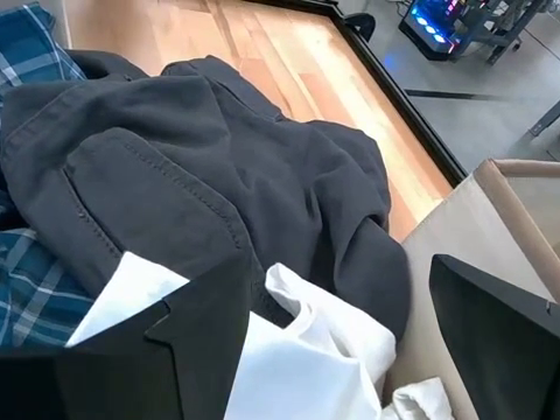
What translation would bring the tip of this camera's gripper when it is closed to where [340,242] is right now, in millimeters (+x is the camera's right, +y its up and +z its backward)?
(14, 0, -98)

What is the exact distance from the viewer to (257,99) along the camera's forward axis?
30.9cm

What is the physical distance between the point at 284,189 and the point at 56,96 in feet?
0.411

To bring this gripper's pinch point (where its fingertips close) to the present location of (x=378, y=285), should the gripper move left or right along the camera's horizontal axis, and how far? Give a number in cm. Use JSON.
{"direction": "right", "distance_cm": 3.3}

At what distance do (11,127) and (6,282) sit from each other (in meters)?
0.083

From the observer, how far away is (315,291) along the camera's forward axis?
0.595 ft

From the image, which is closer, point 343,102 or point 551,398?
point 551,398

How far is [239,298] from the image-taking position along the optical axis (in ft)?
0.291

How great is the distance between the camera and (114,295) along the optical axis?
0.123 metres

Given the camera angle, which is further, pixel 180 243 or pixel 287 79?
pixel 287 79

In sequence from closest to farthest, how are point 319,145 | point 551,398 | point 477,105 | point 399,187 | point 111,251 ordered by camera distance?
point 551,398, point 111,251, point 319,145, point 399,187, point 477,105

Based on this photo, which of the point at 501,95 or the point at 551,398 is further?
the point at 501,95

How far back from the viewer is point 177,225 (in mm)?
183

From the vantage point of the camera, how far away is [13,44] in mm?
226

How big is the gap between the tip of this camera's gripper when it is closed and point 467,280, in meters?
0.035

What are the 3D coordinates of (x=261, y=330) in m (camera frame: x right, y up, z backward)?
(-0.007, -0.045, -0.141)

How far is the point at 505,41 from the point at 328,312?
3.629m

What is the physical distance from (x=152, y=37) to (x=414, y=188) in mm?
391

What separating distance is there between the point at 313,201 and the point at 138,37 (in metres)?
0.391

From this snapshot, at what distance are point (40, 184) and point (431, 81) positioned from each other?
8.771 feet

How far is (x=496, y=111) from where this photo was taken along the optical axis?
8.257 ft

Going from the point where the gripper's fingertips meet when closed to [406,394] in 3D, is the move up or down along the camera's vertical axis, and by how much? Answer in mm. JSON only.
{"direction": "down", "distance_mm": 68}

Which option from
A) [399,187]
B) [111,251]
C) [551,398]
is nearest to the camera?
[551,398]

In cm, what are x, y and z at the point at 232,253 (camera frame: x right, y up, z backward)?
(-2.3, -2.1, -18.7)

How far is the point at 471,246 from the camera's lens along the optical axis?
168mm

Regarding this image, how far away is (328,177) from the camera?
0.797ft

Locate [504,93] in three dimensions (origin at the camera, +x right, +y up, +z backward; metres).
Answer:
(1.722, 0.891, -2.732)
